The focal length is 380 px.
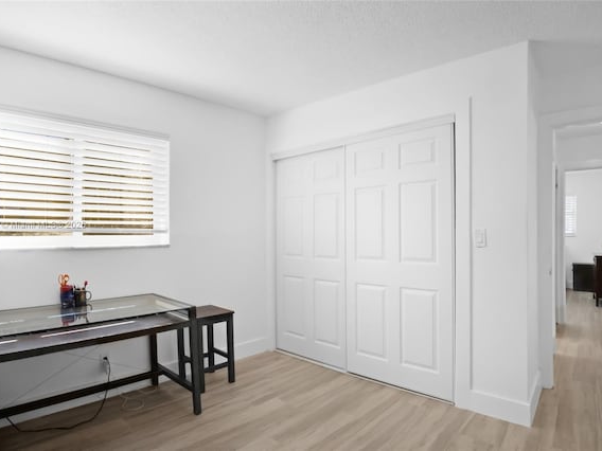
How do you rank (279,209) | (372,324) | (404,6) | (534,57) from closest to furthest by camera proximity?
(404,6), (534,57), (372,324), (279,209)

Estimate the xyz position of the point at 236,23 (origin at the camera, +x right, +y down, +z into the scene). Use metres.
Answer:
(-0.40, -1.24, 2.31)

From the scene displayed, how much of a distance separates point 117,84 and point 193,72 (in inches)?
26.1

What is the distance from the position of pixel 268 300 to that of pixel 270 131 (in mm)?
1897

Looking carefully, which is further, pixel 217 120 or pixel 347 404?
pixel 217 120

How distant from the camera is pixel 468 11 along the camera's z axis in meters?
2.22

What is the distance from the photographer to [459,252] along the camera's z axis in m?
2.87

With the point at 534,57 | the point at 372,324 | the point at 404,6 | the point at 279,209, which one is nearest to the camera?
the point at 404,6

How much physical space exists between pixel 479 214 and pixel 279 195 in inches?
83.9

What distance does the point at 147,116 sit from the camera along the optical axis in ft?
10.7

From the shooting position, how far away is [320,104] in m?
3.75

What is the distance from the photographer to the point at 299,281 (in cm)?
402

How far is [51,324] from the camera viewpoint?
2.24m

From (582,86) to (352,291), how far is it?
253 cm

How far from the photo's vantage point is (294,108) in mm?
3974

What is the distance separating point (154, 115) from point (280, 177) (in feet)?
4.82

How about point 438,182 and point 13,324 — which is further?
point 438,182

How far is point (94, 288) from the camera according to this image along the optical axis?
9.53ft

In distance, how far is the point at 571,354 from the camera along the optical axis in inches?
162

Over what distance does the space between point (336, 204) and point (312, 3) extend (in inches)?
75.2

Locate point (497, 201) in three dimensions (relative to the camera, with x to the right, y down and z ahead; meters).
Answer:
(1.39, -0.17, 2.70)

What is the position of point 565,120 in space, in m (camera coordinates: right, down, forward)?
(2.17, -0.87, 3.16)

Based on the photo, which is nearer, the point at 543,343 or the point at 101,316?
the point at 101,316
